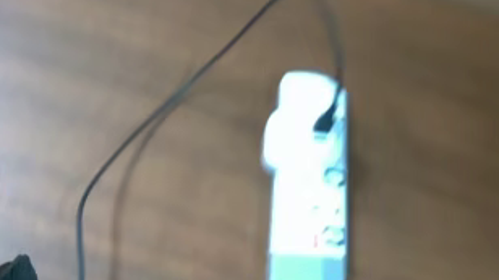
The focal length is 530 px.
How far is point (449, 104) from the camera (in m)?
0.567
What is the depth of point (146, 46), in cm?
53.5
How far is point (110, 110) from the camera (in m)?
0.496
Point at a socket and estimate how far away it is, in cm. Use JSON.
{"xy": [308, 188], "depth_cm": 46.7}
